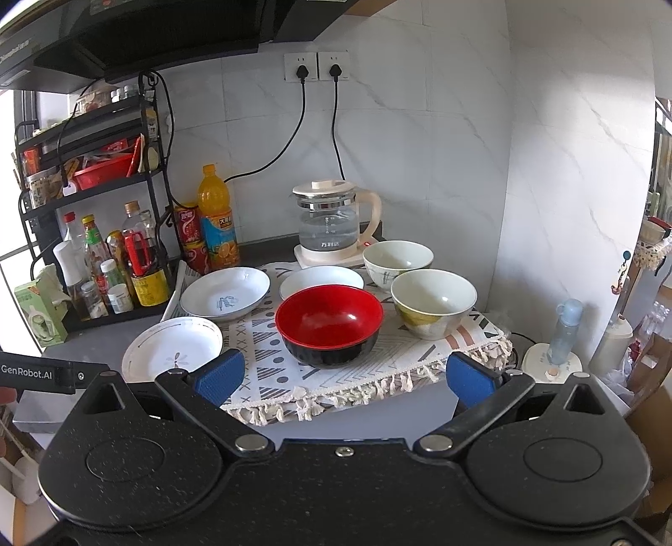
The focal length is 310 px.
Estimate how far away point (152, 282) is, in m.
0.59
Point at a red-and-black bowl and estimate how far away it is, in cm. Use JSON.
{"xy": [330, 326], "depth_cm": 53.4}
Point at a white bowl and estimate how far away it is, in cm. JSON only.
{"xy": [398, 260], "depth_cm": 72.0}
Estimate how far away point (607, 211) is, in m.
0.66
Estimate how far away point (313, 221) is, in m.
0.72
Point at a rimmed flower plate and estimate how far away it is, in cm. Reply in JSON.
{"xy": [173, 349], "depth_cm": 50.8}
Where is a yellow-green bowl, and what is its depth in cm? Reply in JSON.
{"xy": [434, 303], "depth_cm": 58.0}
